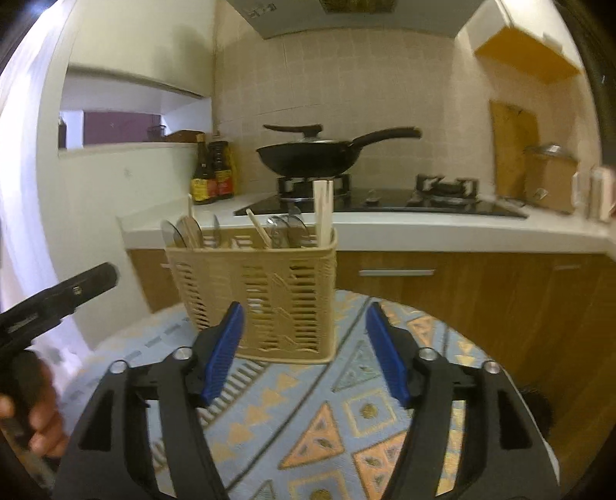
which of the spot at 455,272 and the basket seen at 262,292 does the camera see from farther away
The more distant is the spot at 455,272.

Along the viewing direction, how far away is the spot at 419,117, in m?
I'd estimate 0.783 m.

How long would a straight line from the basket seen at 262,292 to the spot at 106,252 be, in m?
I get 0.554 m.

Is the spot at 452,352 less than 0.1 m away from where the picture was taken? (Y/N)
N.

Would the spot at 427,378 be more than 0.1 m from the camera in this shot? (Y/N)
N.

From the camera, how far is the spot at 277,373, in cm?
Depth: 24.3 cm.

